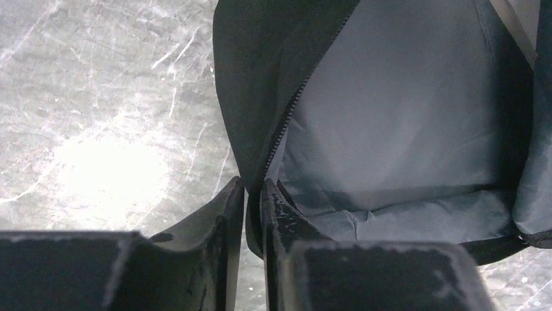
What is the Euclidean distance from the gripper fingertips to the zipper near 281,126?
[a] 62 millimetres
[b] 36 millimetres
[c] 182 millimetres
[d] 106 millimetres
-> [b] 36 millimetres
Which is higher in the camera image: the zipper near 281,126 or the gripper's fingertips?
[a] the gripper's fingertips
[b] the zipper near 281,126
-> [b] the zipper near 281,126
